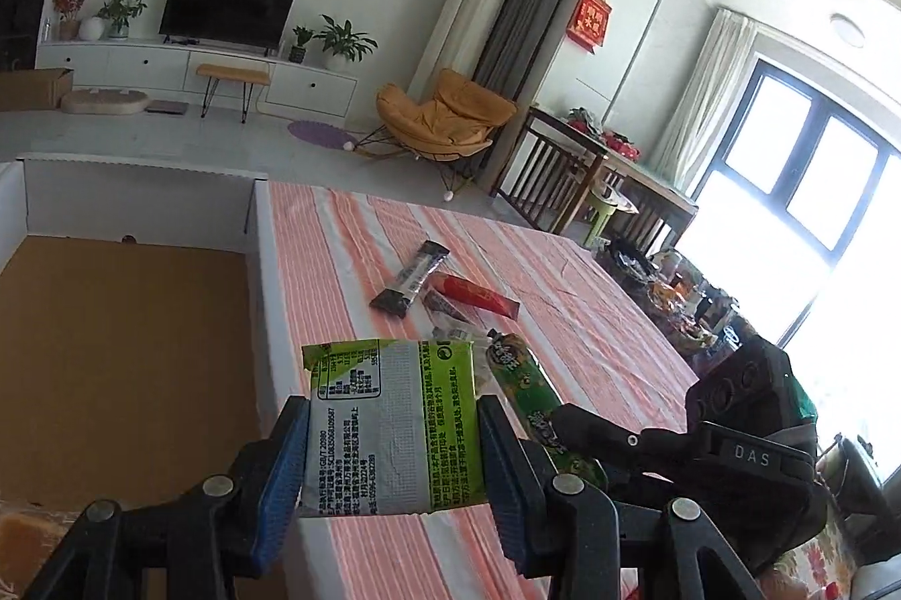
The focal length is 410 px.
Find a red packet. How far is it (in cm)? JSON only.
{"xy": [457, 289], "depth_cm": 55.1}
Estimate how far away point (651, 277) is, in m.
1.063
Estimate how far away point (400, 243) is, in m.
0.639
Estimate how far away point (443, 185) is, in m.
2.521
